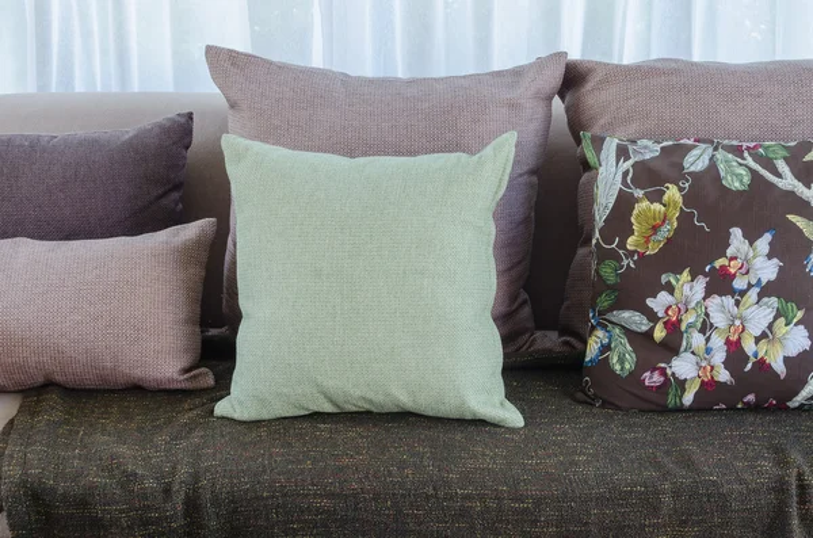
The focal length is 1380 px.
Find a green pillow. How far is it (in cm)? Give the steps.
Pixel: (366, 282)
Endpoints: (222, 144), (520, 418)
Apparent span = sqrt((520 - 222)^2 + (418 - 144)^2) = 405 px
Physical span: about 59.5 cm
Depth = focal length * physical span / apparent span = 1380 * 59.5 / 405 = 202.7 cm
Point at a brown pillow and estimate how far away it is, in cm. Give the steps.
Pixel: (407, 133)
Endpoints: (209, 68), (534, 193)
Apparent span = sqrt((534 - 209)^2 + (193 - 68)^2) = 348 px
Physical span: about 57.4 cm
Depth = focal length * physical span / apparent span = 1380 * 57.4 / 348 = 227.6 cm
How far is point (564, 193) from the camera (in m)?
2.47
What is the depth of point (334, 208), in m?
2.05
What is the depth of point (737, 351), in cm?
205.9
